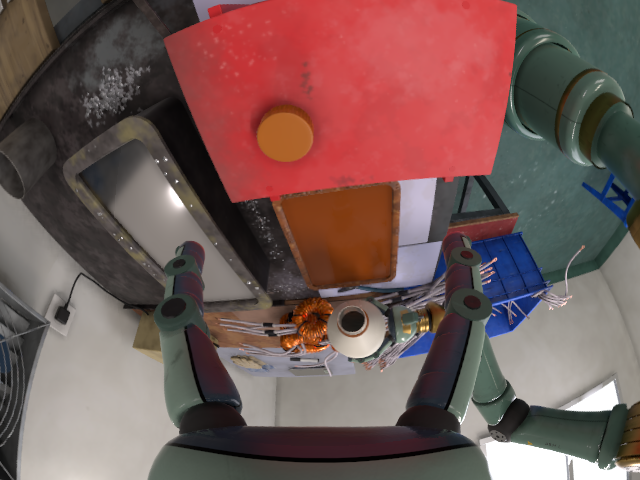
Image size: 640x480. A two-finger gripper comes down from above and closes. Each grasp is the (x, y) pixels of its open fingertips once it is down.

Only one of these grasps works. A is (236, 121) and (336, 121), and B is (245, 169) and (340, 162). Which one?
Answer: A

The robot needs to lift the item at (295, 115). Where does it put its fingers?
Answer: [[245, 121], [328, 138]]

